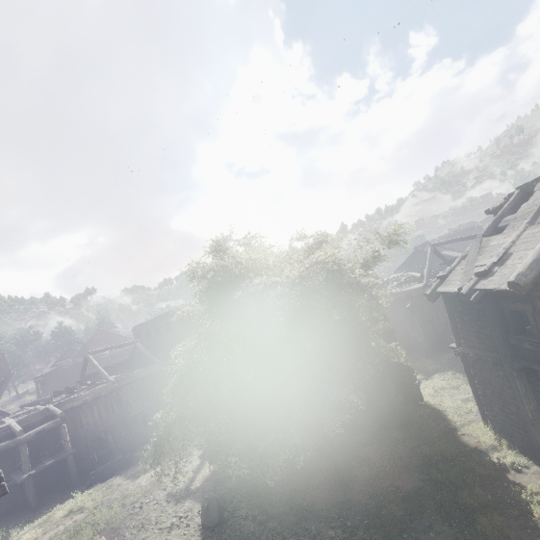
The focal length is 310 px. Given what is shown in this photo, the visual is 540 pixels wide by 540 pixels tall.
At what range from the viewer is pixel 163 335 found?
33863mm

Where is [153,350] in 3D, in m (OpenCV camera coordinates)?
(-13.64, 9.56, 35.54)

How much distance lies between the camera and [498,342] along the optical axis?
447 inches

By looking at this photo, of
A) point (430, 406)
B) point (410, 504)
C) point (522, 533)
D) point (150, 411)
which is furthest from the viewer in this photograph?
point (150, 411)

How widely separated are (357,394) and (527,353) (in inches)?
229

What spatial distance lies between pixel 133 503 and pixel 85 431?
10386 millimetres

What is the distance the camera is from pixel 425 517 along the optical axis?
10040mm

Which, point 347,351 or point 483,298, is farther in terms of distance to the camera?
point 483,298

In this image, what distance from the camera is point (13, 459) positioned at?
20119 mm

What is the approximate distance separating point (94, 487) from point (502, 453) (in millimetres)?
22557

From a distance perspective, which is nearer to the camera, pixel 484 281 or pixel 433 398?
pixel 484 281

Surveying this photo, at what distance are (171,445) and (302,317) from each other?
5.53m

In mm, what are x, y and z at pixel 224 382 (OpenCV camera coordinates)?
(-1176, 2933, 7875)

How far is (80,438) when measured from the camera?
22964 mm

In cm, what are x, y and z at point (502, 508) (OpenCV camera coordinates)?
(722, 744, 954)

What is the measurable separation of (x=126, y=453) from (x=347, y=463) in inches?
748

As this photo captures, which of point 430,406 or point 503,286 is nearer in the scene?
point 503,286

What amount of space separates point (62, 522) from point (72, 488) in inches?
202

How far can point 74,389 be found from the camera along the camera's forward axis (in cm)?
2685

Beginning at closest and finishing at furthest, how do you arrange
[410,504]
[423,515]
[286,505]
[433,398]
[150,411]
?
1. [423,515]
2. [410,504]
3. [286,505]
4. [433,398]
5. [150,411]

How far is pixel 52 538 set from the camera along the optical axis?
14.4 metres

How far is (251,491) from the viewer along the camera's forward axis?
13914 mm

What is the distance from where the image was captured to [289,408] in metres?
8.95
